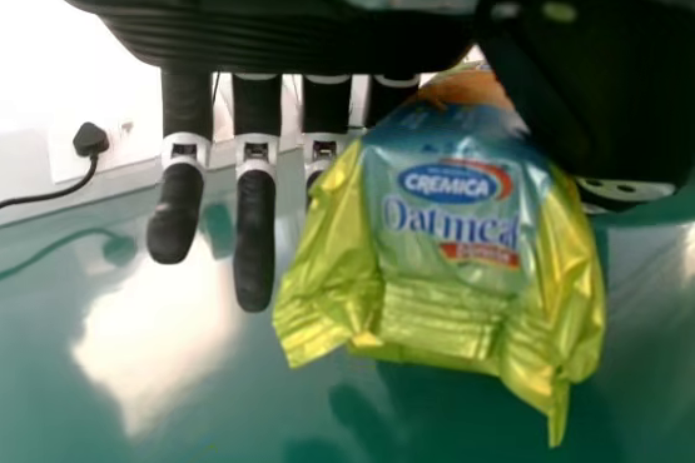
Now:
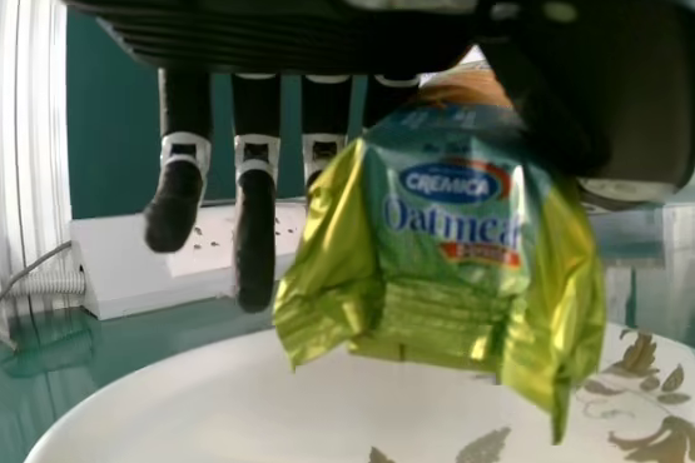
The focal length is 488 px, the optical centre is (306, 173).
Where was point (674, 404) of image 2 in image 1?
out of view
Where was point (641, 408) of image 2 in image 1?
out of view
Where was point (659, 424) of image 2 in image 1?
out of view
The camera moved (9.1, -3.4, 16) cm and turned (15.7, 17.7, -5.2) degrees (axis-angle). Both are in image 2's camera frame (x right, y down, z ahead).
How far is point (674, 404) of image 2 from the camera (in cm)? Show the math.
Same point in image 1: out of view, so can't triangulate
Estimated depth ≈ 14.7 cm
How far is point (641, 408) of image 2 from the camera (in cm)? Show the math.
Same point in image 1: out of view, so can't triangulate
Estimated depth ≈ 15.3 cm
